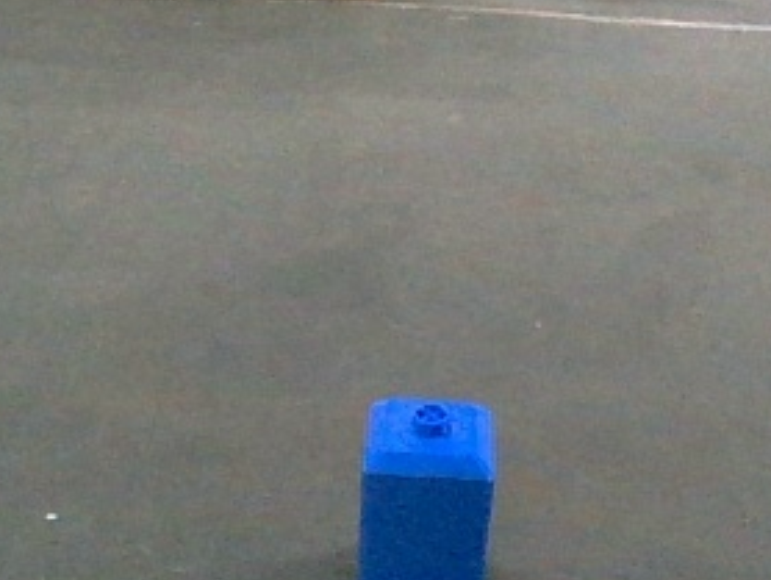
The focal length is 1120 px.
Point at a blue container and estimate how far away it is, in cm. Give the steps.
Pixel: (428, 450)
Edges: (362, 508), (489, 518)
Size in pixels = sqrt((489 - 362)^2 + (518 - 508)^2) = 127 px
Actual size ≈ 4.4 cm
Depth = focal length * actual size / size in pixels = 1120 * 4.4 / 127 = 38.8 cm
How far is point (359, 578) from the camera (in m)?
0.40
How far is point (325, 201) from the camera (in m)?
0.80
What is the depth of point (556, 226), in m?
0.78
